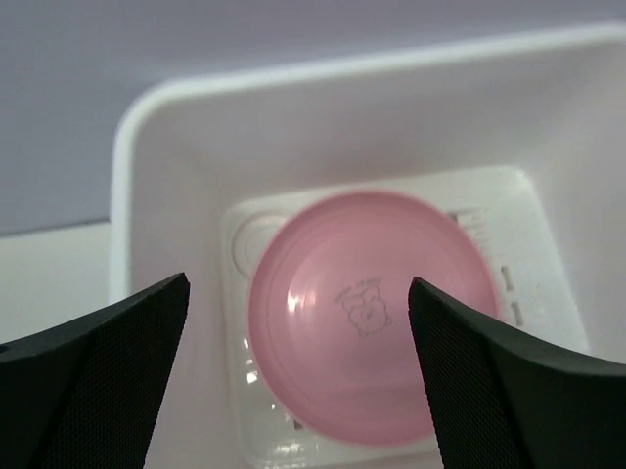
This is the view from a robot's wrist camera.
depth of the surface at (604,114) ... 0.265 m
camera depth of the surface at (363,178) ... 0.357 m
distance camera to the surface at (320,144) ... 0.296 m
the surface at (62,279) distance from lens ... 0.371 m
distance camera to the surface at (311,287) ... 0.306 m
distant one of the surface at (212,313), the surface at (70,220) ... the surface at (70,220)
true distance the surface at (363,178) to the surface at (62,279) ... 0.308 m
